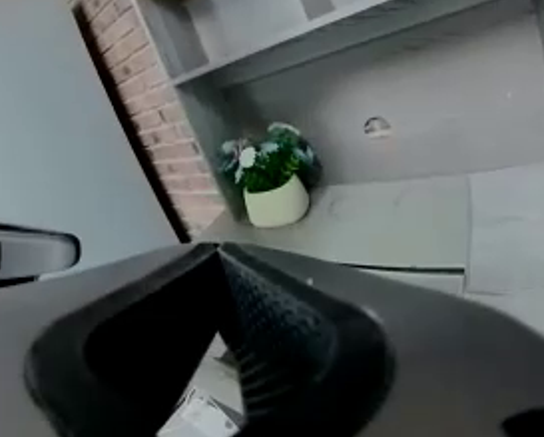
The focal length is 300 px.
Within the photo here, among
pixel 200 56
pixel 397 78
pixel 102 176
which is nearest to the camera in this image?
pixel 397 78

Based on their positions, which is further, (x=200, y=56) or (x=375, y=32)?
(x=200, y=56)

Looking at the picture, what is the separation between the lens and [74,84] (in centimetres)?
69.1

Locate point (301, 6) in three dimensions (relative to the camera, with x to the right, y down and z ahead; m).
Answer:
(0.050, -0.267, 0.329)

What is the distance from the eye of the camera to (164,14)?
485mm

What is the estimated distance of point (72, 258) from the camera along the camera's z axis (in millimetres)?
198

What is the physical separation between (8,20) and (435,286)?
3.479 ft

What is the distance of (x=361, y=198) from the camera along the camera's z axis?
51.4 centimetres

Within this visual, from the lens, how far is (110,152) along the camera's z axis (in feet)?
2.702

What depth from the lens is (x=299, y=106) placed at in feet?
1.917

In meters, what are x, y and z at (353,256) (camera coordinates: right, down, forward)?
(0.107, 0.052, 0.423)

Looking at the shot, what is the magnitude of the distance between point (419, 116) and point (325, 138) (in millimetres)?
188

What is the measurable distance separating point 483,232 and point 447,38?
28.8 centimetres

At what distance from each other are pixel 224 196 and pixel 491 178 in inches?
20.02

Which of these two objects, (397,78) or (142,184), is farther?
(142,184)

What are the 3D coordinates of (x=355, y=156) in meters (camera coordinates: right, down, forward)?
(0.170, -0.117, 0.605)

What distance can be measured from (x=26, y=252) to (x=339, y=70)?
52.3 centimetres

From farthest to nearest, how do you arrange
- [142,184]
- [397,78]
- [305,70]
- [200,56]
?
1. [142,184]
2. [200,56]
3. [305,70]
4. [397,78]

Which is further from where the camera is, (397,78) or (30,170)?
(30,170)

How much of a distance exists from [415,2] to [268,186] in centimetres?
40.5

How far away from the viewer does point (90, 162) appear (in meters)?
0.777

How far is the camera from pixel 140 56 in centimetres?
70.9

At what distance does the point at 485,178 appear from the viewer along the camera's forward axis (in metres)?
0.491
